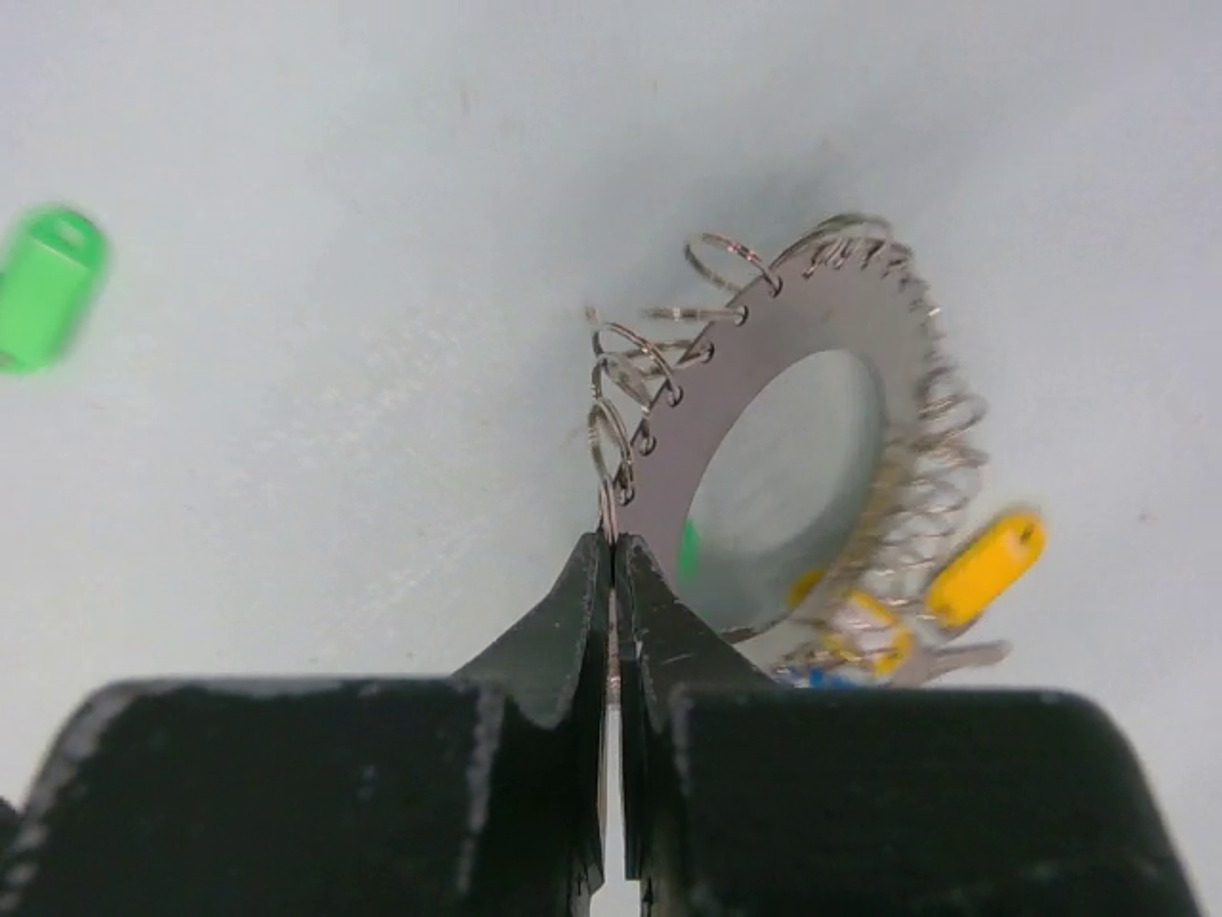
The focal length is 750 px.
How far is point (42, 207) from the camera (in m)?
0.21
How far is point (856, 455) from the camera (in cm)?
25.6
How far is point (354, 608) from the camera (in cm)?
24.7
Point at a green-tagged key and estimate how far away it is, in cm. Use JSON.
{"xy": [52, 268], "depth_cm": 21.4}
